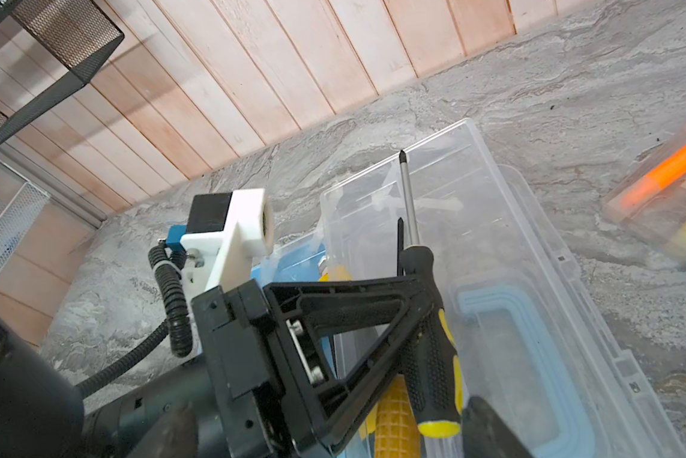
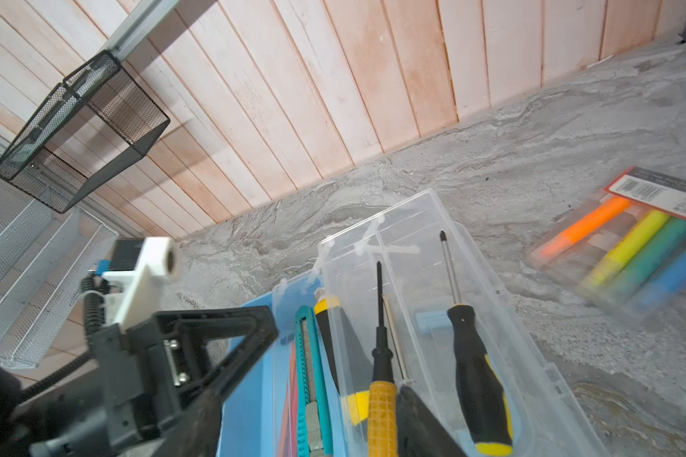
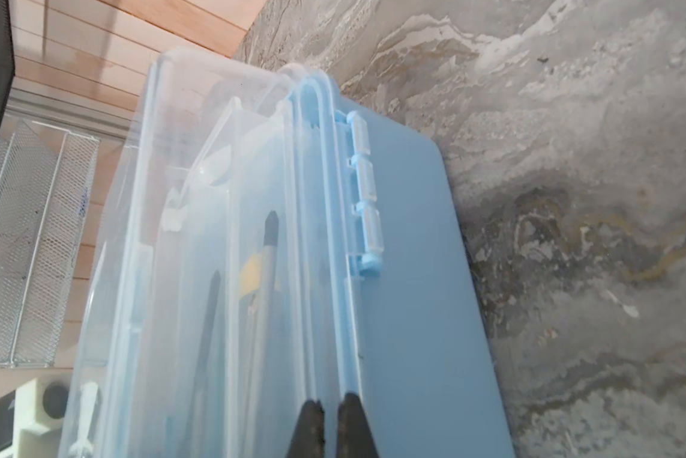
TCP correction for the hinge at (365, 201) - 1.5 cm right, then 3.0 cm up
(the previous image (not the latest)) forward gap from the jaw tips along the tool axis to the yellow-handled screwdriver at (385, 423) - 5.3 cm
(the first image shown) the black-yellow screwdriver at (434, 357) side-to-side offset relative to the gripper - 5.2 cm right
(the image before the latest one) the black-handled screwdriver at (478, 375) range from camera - 16.5 cm
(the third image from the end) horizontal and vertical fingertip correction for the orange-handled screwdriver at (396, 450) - 3.7 cm right, then 9.9 cm down
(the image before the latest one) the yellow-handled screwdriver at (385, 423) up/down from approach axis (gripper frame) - 9.4 cm down
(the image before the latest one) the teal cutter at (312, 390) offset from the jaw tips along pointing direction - 12.1 cm
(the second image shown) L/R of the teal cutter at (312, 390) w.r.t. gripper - Right
